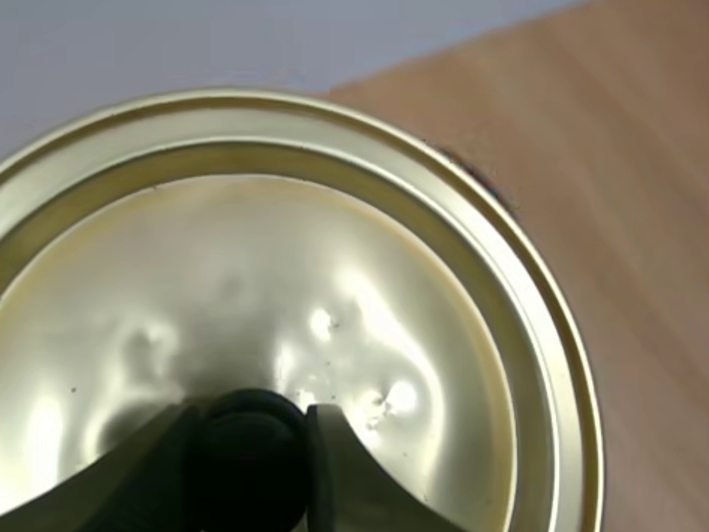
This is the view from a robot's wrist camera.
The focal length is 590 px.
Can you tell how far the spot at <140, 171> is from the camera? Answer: ~6 in
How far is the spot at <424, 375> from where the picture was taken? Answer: ~6 in
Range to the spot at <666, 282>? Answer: ~14 in
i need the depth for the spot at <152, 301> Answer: ~6 in
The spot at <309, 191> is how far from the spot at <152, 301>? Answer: ~2 in
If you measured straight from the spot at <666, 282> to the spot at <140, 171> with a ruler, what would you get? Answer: ~12 in
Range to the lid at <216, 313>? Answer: ~6 in
